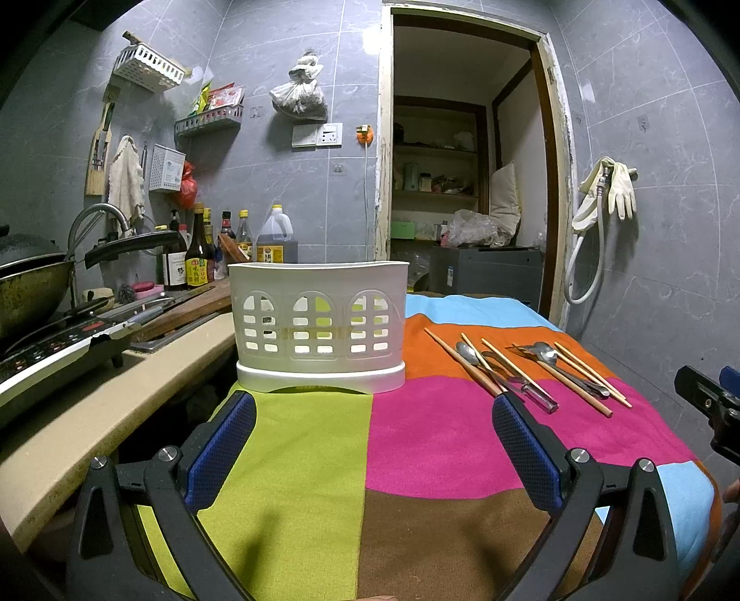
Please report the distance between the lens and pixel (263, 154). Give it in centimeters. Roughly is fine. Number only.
83

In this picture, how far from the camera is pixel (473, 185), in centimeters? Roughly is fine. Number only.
201

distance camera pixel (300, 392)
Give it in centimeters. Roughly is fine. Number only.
27

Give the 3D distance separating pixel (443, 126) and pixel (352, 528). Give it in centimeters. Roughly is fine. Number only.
249

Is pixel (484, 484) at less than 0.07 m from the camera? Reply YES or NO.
NO

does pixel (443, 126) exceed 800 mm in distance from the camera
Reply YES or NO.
YES

